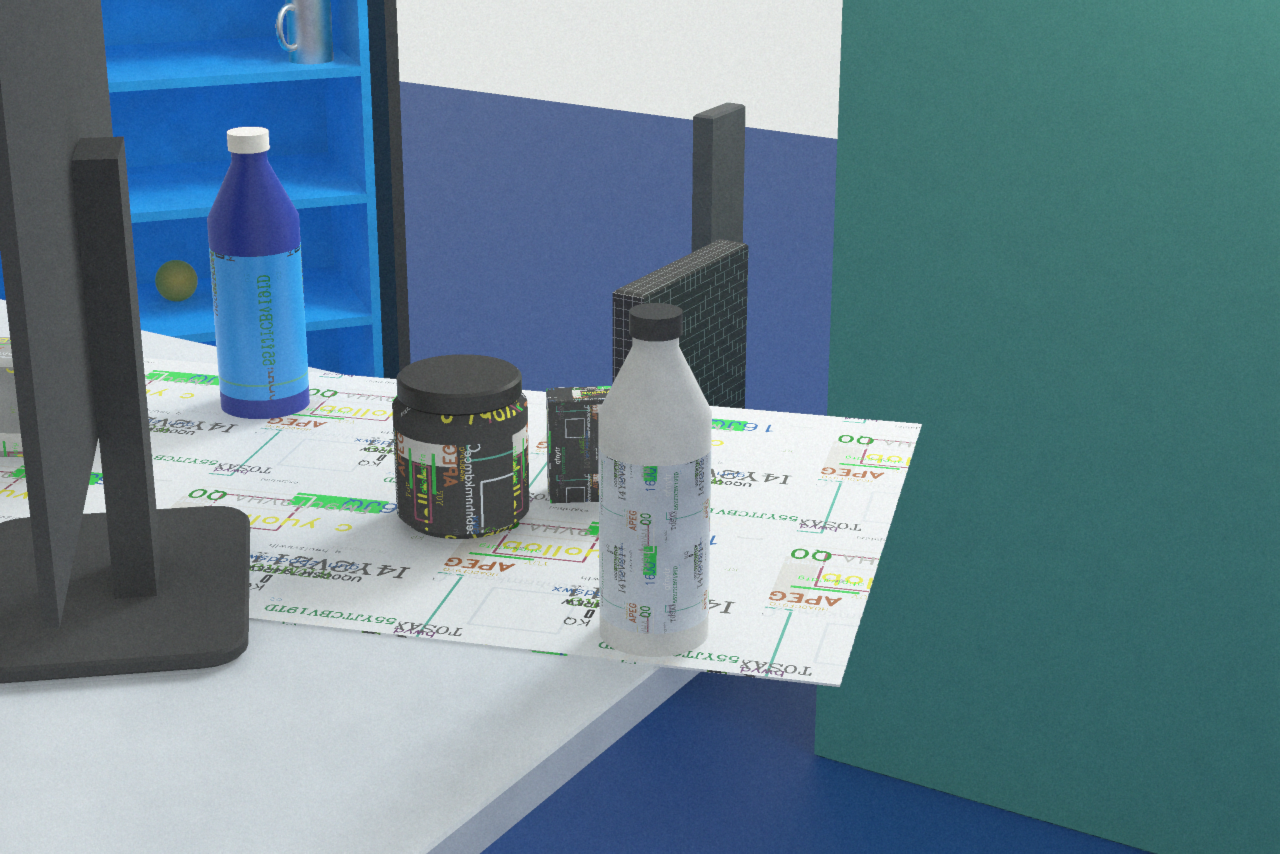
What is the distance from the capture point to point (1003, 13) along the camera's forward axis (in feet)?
7.681

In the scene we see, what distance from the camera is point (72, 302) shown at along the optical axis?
1.131 metres

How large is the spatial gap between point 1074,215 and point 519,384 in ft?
3.905

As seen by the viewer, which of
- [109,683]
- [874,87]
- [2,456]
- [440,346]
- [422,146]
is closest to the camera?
[109,683]

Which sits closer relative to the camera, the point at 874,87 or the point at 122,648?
the point at 122,648

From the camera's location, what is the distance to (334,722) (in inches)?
44.64

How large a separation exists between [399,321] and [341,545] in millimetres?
2234

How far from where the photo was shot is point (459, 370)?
53.71 inches

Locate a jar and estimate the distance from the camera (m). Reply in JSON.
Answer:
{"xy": [461, 446], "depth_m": 1.329}

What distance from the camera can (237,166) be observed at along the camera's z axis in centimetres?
151.6

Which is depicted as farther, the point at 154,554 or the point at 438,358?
the point at 438,358

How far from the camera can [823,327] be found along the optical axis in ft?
14.847

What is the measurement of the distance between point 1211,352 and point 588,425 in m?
1.164

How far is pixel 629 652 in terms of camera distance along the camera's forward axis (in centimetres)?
120.7

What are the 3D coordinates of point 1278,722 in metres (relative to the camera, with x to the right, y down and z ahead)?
(0.750, 0.347, 2.436)

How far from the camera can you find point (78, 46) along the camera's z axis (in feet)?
4.079

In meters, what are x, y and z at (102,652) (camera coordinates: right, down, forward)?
(-0.307, 0.129, 1.186)

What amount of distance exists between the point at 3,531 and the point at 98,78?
0.302 m
